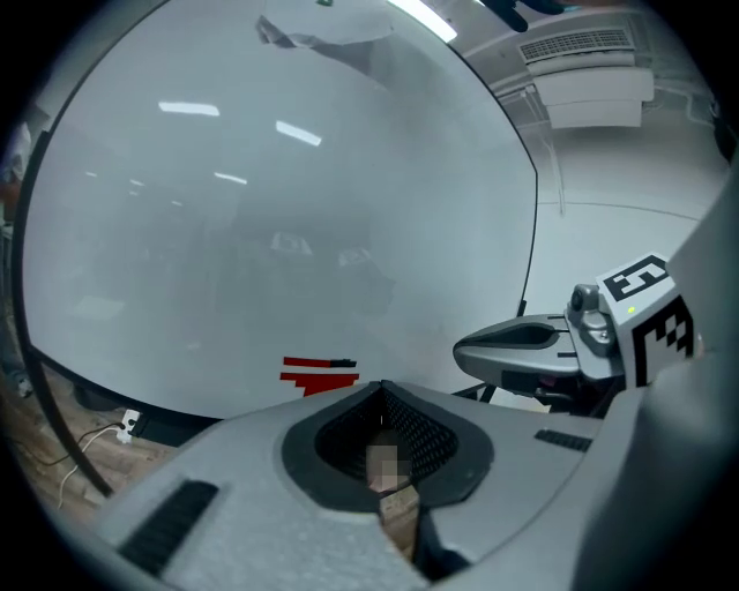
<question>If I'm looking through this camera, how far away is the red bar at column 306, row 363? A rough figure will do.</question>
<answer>20 centimetres</answer>
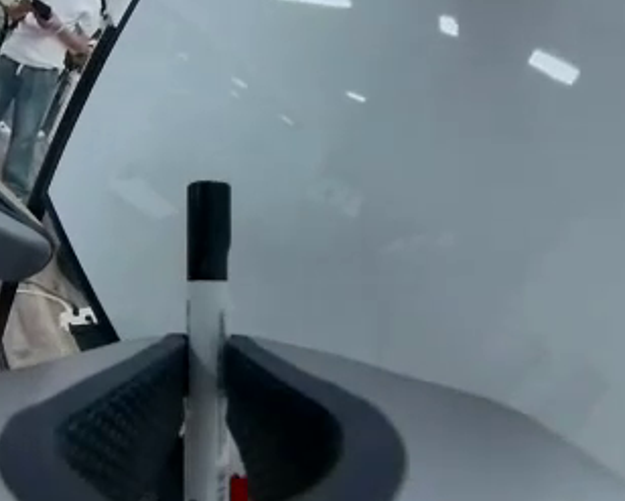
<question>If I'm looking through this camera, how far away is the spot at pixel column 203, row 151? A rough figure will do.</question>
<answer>26 centimetres</answer>
